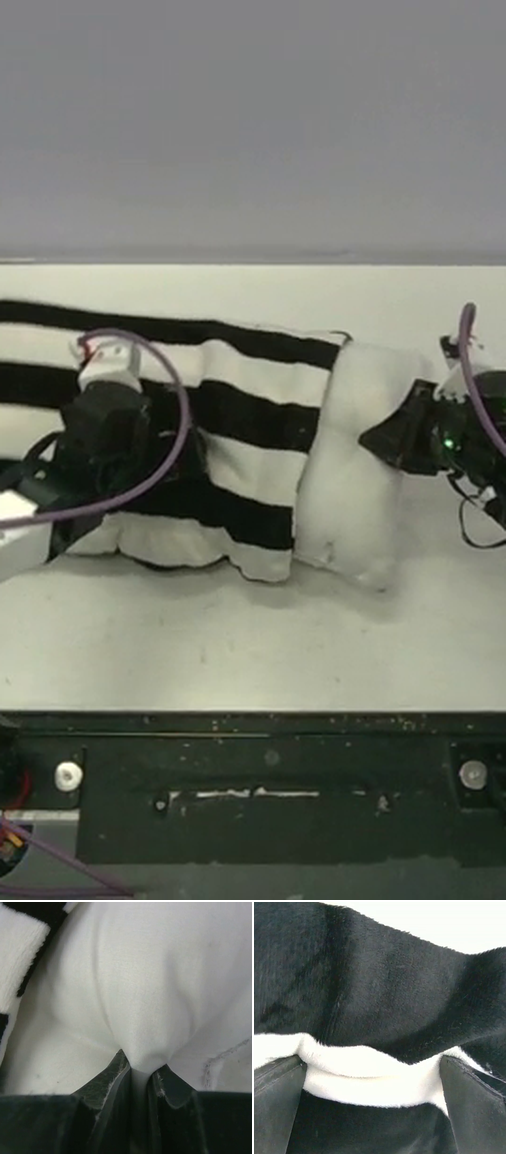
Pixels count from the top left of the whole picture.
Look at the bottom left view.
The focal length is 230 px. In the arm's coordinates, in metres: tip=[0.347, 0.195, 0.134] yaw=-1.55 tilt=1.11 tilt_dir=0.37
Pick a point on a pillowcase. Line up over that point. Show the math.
Pillowcase: at (149, 981)
Where the gripper would land: (197, 1056)
Error right in the image ≈ 0.009 m, after correcting for the viewing angle (in raw pixels, the point is left of the landing spot)
Error up in the image ≈ 0.048 m
Image right, in the arm's axes = (cos(yaw), sin(yaw)) = (cos(-1.55), sin(-1.55)) = (0.021, -1.000)
Image up, in the arm's axes = (-sin(yaw), cos(yaw)) = (1.000, 0.021)
Move = error right × image right + error up × image up = 0.009 × (0.021, -1.000) + 0.048 × (1.000, 0.021) = (0.048, -0.008) m
Target = tip + move = (0.347, 0.195) + (0.048, -0.008) = (0.395, 0.187) m
Distance to move = √(0.048² + (-0.008)²) = 0.049 m
Lined up to begin with (within 0.02 m)? 0.049 ≥ 0.02, so no
